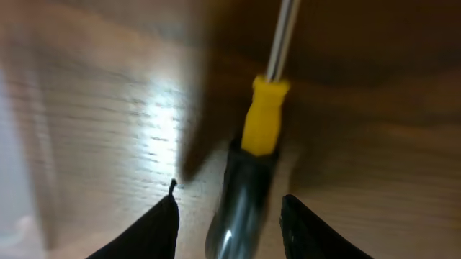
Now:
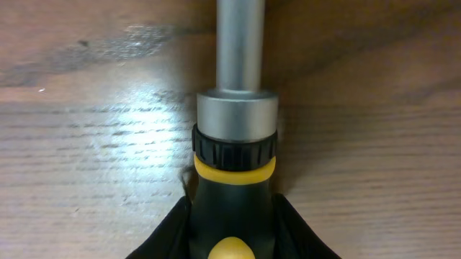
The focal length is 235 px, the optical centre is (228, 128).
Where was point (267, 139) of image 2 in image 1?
moved
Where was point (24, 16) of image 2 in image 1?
out of view
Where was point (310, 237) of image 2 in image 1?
on the gripper
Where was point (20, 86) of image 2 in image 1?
[410, 126]
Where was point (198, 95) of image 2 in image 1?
moved
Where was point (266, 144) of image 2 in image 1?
moved
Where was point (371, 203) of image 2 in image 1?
out of view
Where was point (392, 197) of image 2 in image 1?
out of view
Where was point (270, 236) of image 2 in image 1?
on the gripper
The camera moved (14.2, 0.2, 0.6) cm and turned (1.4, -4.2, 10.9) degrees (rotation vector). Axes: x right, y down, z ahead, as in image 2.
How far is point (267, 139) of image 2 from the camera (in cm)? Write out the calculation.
Match in image 1: it moved, so can't triangulate
Depth by eye ≈ 6.9 cm
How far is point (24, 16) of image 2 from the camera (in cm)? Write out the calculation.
Match in image 1: out of view, so can't triangulate
Depth by eye ≈ 6.6 cm
